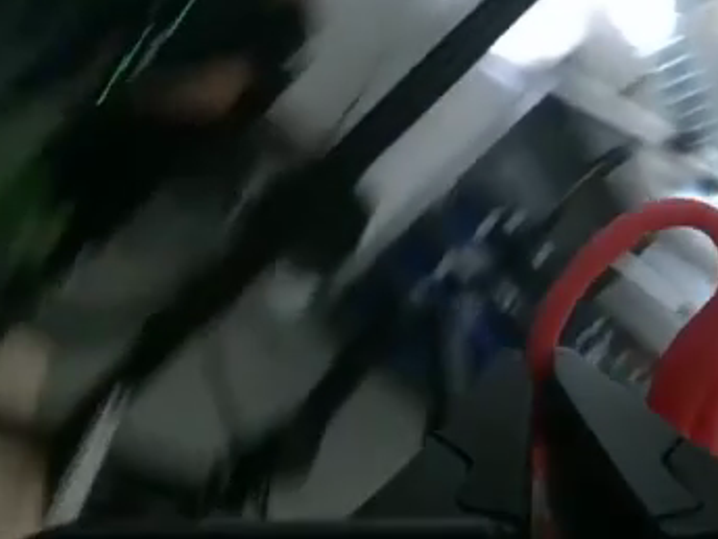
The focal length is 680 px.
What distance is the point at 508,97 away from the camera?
3.302 meters

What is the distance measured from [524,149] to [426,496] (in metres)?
3.433

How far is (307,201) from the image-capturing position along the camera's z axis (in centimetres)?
79.3

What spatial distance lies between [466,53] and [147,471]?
673 millimetres

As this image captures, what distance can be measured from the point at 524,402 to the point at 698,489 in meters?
0.026

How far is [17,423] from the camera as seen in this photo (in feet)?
2.792

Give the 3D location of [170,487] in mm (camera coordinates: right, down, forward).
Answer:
(-244, 289, 955)

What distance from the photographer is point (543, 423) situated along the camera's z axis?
88 millimetres

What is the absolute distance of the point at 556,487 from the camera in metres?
0.086

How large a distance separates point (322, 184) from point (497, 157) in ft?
8.830

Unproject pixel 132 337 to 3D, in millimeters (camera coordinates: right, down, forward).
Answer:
(-250, 76, 821)

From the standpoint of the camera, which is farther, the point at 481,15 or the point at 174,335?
the point at 174,335

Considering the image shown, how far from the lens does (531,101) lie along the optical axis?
3289 millimetres

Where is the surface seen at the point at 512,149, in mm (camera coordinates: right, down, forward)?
(776, -607, 3336)

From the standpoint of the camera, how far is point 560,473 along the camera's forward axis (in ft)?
0.277

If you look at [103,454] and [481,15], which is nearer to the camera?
[481,15]

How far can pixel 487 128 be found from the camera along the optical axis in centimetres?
333.4

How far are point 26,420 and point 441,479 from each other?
0.891 m

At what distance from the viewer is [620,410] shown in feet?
0.254
